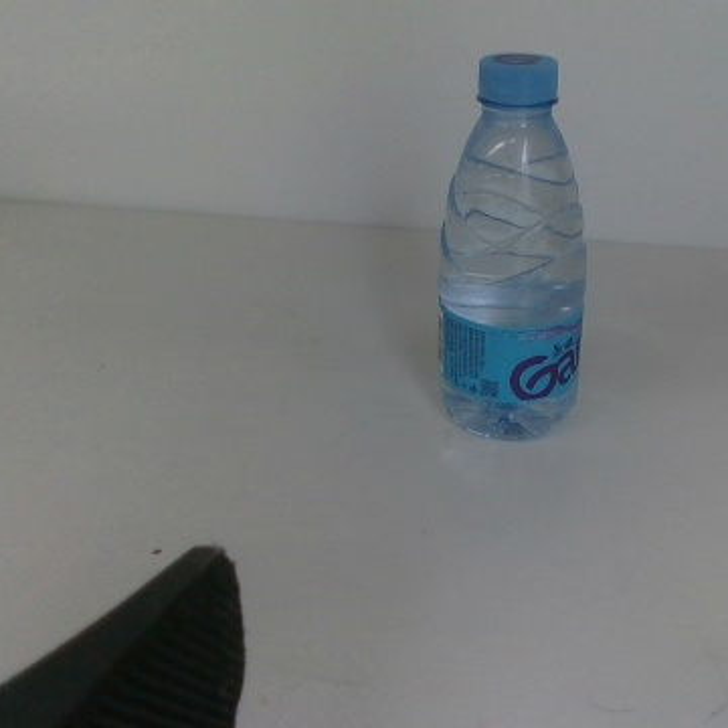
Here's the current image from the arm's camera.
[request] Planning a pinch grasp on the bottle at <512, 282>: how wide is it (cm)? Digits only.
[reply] 6.1
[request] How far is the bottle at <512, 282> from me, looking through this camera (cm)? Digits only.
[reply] 38.2
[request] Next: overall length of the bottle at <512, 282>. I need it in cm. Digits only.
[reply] 16.8
